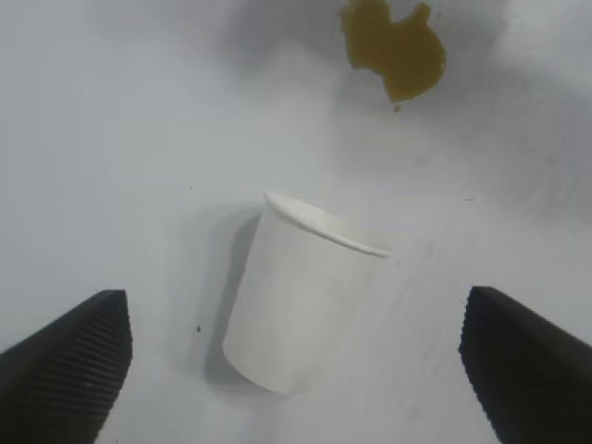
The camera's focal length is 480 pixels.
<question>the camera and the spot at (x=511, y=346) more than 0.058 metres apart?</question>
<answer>yes</answer>
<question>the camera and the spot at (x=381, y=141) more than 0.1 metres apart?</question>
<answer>yes</answer>
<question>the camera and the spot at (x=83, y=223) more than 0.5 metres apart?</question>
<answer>no</answer>
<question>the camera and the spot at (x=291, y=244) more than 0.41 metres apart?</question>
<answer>no</answer>
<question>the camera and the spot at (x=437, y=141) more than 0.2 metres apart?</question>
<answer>yes</answer>
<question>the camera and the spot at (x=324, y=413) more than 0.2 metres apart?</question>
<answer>yes</answer>
